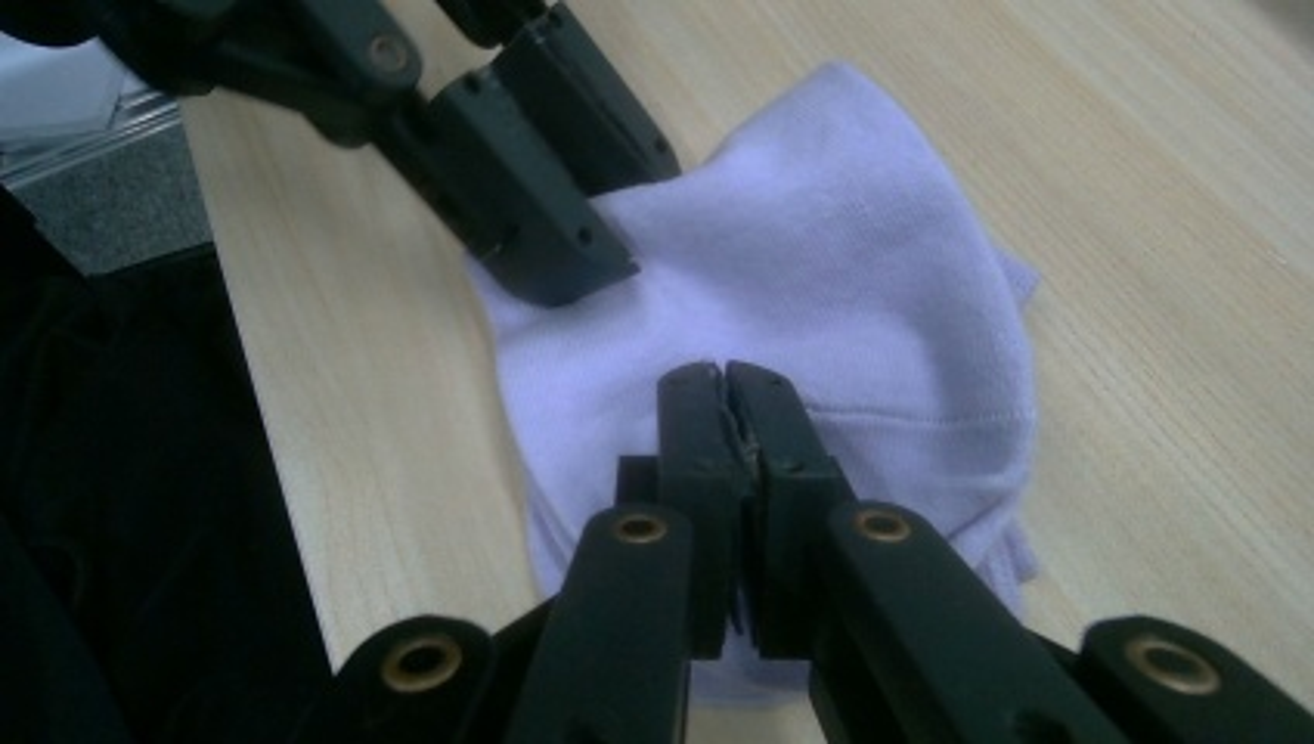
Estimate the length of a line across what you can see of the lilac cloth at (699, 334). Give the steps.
True span ~ 8.7 cm
Endpoints: (496, 333), (1023, 338)
Span in the image = sqrt((1023 - 496)**2 + (338 - 333)**2) = 527 px
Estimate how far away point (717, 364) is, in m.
0.101
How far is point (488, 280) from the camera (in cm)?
13.0
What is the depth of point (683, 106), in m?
0.155
